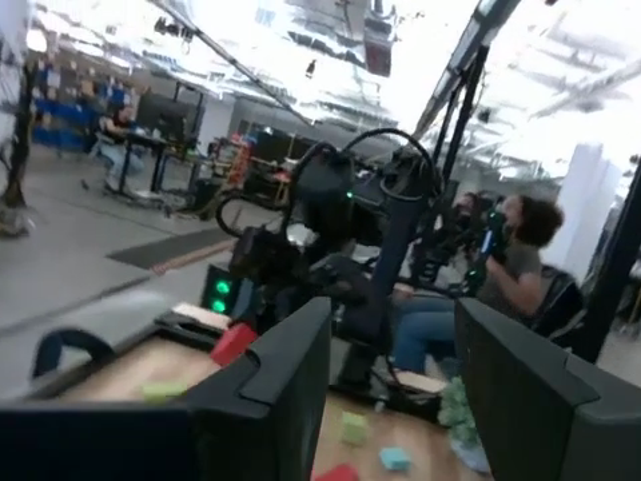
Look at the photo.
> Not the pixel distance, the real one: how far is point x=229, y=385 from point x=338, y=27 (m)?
5.72 m.
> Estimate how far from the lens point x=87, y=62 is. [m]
5.40 m.
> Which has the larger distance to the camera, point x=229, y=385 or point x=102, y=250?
Point x=102, y=250.
